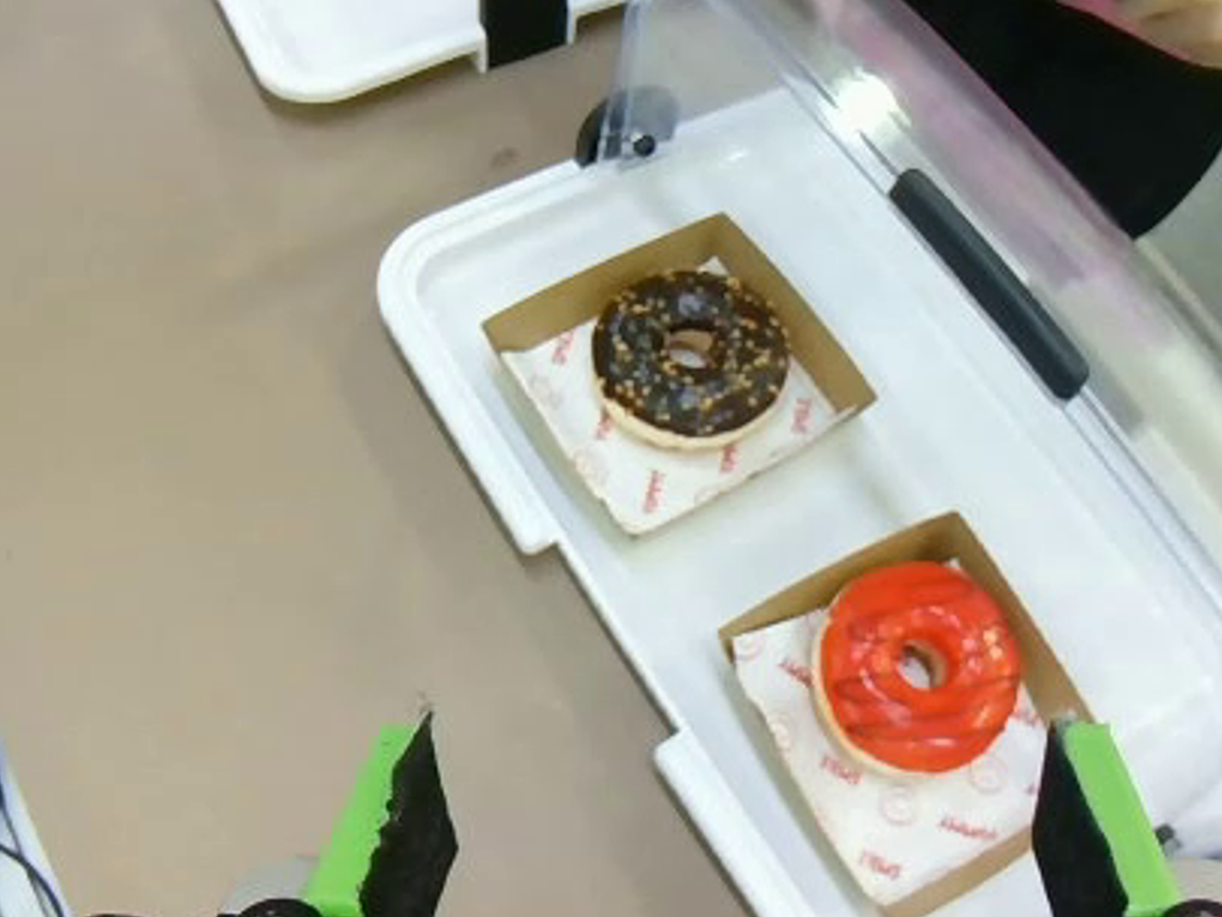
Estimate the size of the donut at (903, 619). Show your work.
Real size ≈ 9.0 cm
Edge pixels: (917, 562), (917, 770)
Size in pixels = 770 - 562 = 208 px
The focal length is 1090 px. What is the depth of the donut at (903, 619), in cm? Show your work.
Depth = focal length · real size / size in pixels = 1090 · 9.0 / 208 = 47.2 cm
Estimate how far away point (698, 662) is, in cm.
46.6
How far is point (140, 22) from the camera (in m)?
0.59
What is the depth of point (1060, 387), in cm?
33.8
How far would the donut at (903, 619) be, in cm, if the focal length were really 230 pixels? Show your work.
Depth = focal length · real size / size in pixels = 230 · 9.0 / 208 = 10.0 cm
